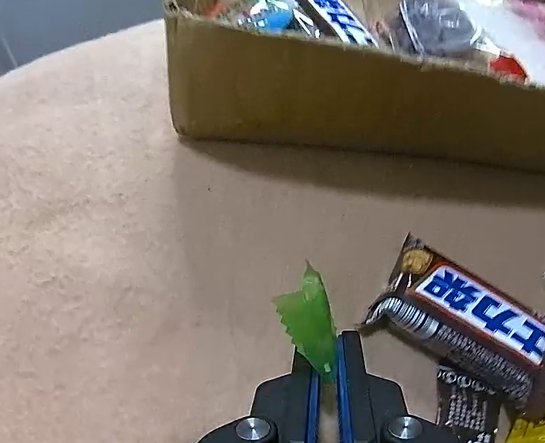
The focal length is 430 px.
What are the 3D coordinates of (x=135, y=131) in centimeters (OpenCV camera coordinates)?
(-5.6, -3.6, 16.5)

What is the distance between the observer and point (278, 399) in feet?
0.297

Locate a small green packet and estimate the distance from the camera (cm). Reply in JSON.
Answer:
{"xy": [310, 318], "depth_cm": 10.7}

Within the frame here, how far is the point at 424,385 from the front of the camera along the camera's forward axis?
0.131 meters

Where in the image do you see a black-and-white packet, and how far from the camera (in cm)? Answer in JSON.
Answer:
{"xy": [466, 409], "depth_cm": 12.1}

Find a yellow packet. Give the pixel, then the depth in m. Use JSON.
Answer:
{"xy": [542, 426], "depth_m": 0.118}

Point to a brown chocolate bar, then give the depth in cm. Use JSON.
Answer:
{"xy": [476, 320], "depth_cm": 12.2}

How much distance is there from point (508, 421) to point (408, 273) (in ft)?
0.228

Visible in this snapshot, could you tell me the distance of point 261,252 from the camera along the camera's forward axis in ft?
0.485

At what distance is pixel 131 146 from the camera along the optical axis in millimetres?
162

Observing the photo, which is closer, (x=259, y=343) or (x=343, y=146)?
(x=259, y=343)

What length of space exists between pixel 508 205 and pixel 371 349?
92 millimetres

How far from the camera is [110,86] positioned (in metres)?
0.175

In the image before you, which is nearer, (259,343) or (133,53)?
(259,343)

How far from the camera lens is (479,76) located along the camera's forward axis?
11.2 centimetres

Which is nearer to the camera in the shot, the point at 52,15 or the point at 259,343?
the point at 259,343

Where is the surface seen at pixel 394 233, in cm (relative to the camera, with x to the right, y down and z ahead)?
(4.5, 0.4, 15.6)

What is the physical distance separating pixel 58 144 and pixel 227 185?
0.074 meters

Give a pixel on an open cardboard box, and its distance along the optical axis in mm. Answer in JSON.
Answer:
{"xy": [406, 117], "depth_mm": 140}

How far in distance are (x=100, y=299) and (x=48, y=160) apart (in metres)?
0.063

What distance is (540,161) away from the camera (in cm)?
16.4

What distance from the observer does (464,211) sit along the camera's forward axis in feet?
0.537
